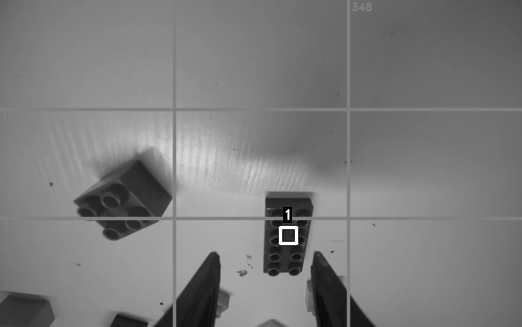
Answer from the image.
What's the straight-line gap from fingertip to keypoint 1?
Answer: 3.8 cm
